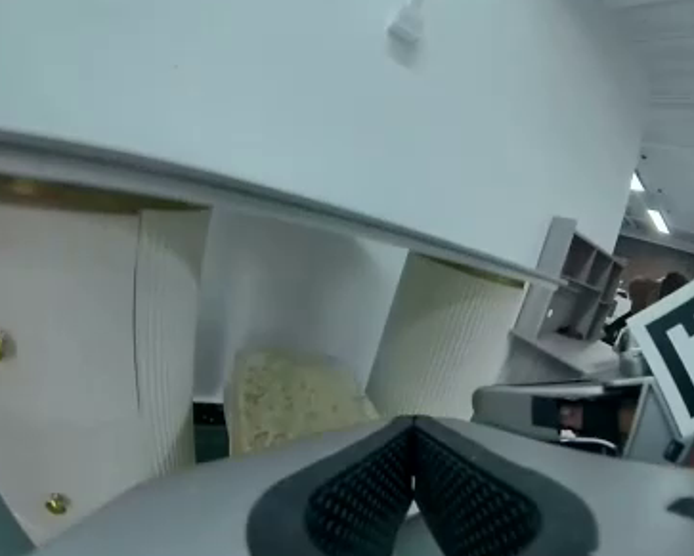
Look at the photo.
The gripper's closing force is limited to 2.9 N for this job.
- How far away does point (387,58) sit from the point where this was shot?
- 783 millimetres.
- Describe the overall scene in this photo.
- The view is tilted and shows a pale piece of furniture with ribbed panels and brass-coloured knobs against a white wall, with a speckled yellowish item in its open middle. Dark gripper fingers with a textured inner surface are at the bottom. On the right, the room opens onto a grey shelf unit, a cluttered area and bright ceiling lights.
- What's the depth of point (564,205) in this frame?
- 1372 millimetres.
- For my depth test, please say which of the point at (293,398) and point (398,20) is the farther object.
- Point (398,20).
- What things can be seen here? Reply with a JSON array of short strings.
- ["gripper fingers", "white wall", "pale furniture with ribbed panels", "brass-coloured knobs", "speckled yellowish item", "grey shelf unit", "black and white marker board", "ceiling lights"]
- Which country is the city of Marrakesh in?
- Marrakesh is in Morocco.
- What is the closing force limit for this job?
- 2.9 N
